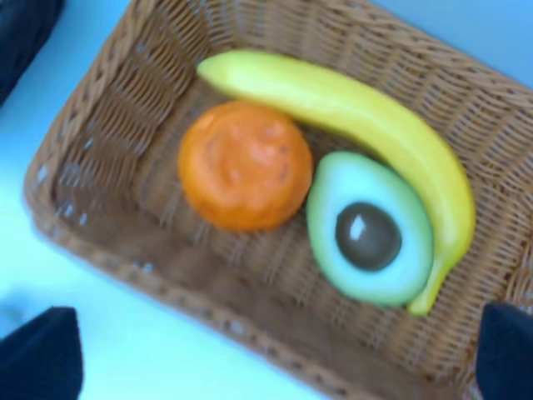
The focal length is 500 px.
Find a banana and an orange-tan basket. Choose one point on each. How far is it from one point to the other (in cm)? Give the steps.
Banana: pixel (350, 104), depth ≈ 27.7 cm
Orange-tan basket: pixel (101, 132), depth ≈ 27.1 cm
Gap in the image plane ≈ 13.6 cm
Depth gap = 27.7 - 27.1 = 0.6 cm
Straight-line distance = sqrt(gap in the image plane^2 + depth gap^2) = sqrt(13.6^2 + 0.6^2) = 13.6 cm
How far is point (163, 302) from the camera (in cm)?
24.3
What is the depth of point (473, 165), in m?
0.313
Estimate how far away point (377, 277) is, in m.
0.263
